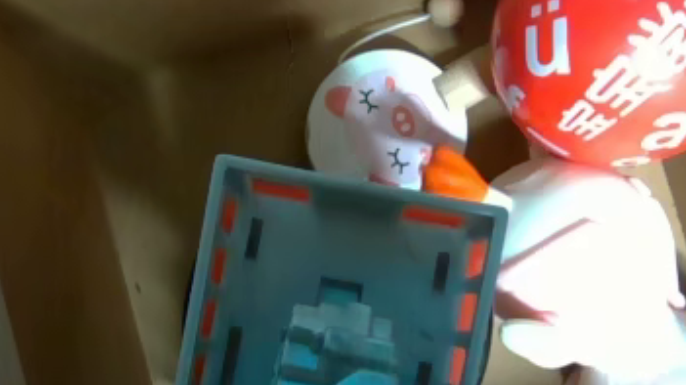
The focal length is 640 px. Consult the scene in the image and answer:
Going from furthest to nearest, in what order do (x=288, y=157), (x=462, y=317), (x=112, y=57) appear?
(x=288, y=157)
(x=112, y=57)
(x=462, y=317)

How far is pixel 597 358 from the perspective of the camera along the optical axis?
164 millimetres

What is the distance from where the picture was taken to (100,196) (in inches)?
7.54

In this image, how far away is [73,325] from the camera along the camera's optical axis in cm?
13.7

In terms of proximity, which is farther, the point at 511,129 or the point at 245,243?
the point at 511,129

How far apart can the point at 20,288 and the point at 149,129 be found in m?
0.093

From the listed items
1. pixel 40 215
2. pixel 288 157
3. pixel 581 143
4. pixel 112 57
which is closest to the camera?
pixel 40 215

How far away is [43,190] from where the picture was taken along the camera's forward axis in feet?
0.464

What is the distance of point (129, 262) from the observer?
0.195 meters

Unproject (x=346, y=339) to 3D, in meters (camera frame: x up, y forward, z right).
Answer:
(-0.019, 0.082, 0.000)

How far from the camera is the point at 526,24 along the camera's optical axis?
152 millimetres

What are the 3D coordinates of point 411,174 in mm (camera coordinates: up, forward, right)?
(5, 188, 20)

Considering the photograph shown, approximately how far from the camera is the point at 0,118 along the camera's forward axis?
0.127 meters

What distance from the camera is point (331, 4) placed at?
0.189m

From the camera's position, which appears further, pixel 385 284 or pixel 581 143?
pixel 581 143

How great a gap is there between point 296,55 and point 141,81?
0.163 ft

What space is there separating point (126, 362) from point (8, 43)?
0.087 meters

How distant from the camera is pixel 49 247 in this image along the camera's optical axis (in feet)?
0.445

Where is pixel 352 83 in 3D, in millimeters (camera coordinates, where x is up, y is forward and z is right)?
(33, 193, 3)

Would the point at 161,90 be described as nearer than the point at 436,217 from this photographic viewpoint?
No

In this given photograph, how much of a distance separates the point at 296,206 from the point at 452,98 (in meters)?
0.118
